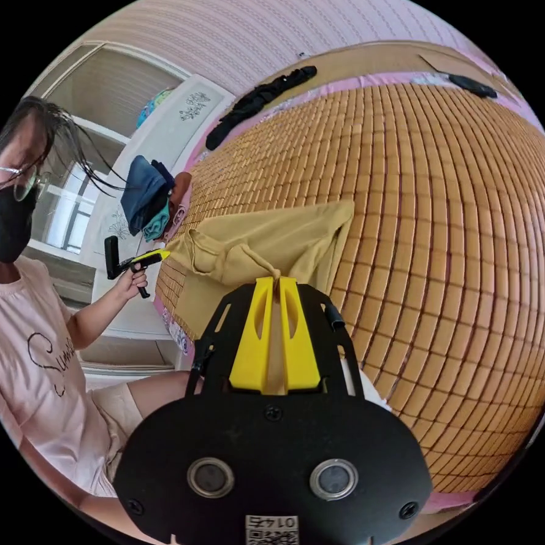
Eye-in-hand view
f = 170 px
Let me know whether the spot at pixel column 161, row 352 is farther from the camera than 3000mm.
A) Yes B) No
B) No
Let me know whether the spot at pixel column 143, row 186 is farther from the camera than 240mm.
A) No B) Yes
B) Yes
Let me know whether the spot at pixel column 311, row 361 is farther from the camera than 150mm.
A) Yes B) No
B) No
Let me know whether the spot at pixel column 385, row 178 is farther from the camera than 400mm.
A) No B) Yes
A) No
Let me know whether the spot at pixel column 428, row 290 is farther from the camera than 100mm.
A) Yes B) No
A) Yes
Let me know whether the spot at pixel column 271, row 193 is farther from the camera than 650mm.
A) No B) Yes
A) No
Tell me the distance from the viewpoint to the spot at pixel column 268, row 157.
A) 397mm B) 745mm
A) 397mm
